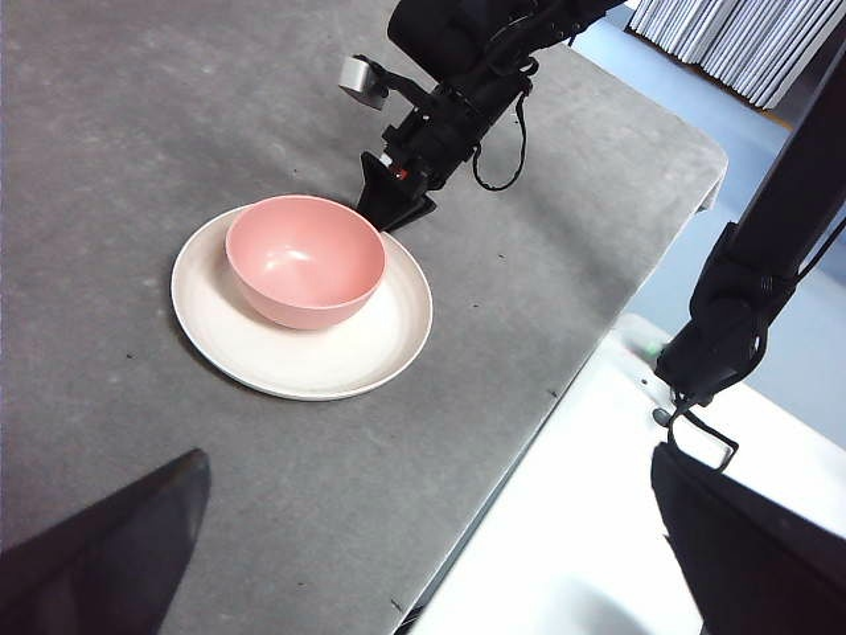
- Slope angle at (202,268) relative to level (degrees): 32
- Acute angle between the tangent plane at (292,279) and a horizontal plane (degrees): 1
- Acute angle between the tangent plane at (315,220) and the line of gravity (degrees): 24
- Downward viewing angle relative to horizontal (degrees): 48
